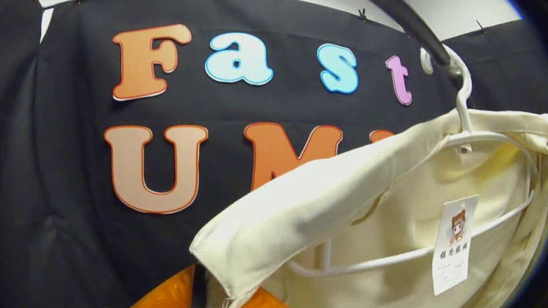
(1) Find the distance between point x=271, y=143 and the camera.
a: 19.2 inches b: 29.8 inches
Solution: b
(2) Let me know the depth of point x=113, y=276.
a: 45.9 inches b: 24.4 inches c: 6.9 inches d: 13.0 inches
Solution: b
(3) So how far away from us is point x=102, y=253 in this picture?
a: 24.0 inches b: 47.9 inches c: 6.0 inches d: 12.0 inches
Solution: a
(4) depth from camera for point x=292, y=99
a: 102.4 inches b: 46.8 inches c: 31.7 inches d: 69.2 inches
Solution: c
